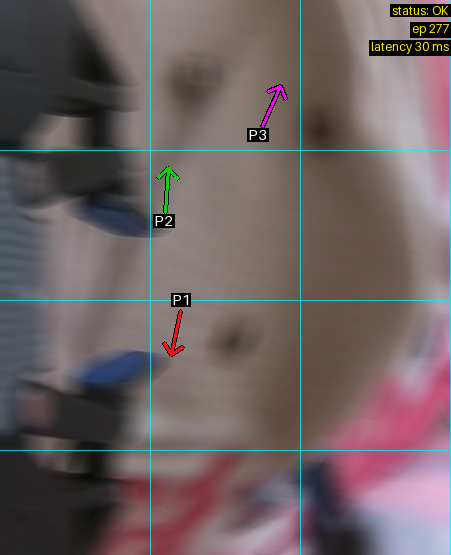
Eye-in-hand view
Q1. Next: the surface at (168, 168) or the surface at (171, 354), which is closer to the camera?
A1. the surface at (168, 168)

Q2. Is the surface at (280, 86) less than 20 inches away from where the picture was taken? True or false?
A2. true

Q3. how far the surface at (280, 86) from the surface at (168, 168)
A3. 4.0 inches

